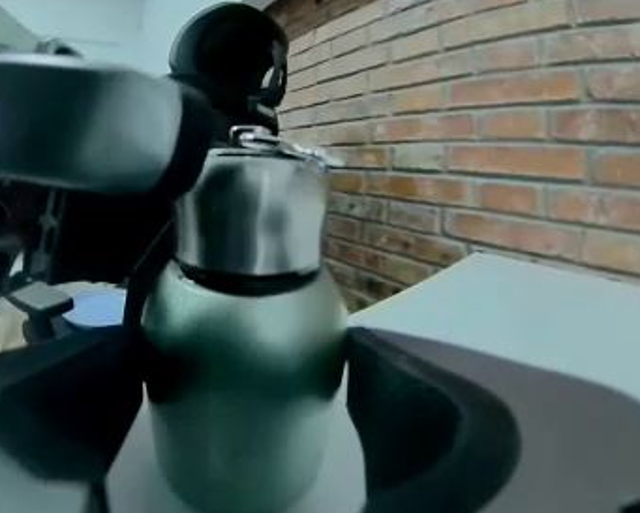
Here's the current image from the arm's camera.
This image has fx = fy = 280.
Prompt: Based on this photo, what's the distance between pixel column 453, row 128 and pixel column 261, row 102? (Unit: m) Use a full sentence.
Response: The segment joining pixel column 453, row 128 and pixel column 261, row 102 has a length of 0.367 m.

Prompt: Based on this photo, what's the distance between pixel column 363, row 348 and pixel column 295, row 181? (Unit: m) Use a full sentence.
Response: The segment joining pixel column 363, row 348 and pixel column 295, row 181 has a length of 0.054 m.

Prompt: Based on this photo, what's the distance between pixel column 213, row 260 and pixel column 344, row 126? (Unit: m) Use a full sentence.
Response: The segment joining pixel column 213, row 260 and pixel column 344, row 126 has a length of 0.702 m.

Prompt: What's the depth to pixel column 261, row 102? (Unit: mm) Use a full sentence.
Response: From where the picture was taken, pixel column 261, row 102 is about 470 mm away.

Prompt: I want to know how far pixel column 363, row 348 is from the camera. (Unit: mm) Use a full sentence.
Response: The distance between the lens and pixel column 363, row 348 is 89 mm.

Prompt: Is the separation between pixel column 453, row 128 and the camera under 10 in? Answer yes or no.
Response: No.

